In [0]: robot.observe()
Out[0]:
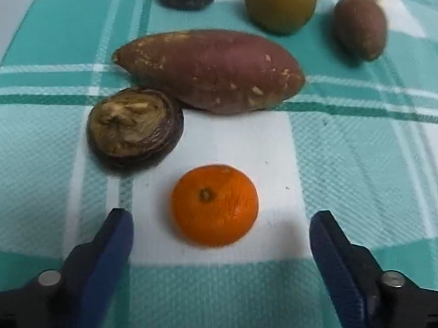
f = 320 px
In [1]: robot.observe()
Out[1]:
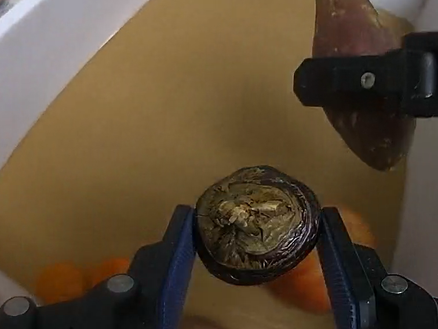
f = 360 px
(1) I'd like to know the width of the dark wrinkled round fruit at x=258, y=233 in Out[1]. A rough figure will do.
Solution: My estimate is 0.04 meters.
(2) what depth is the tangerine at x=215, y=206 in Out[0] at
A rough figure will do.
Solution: 0.11 meters or so.
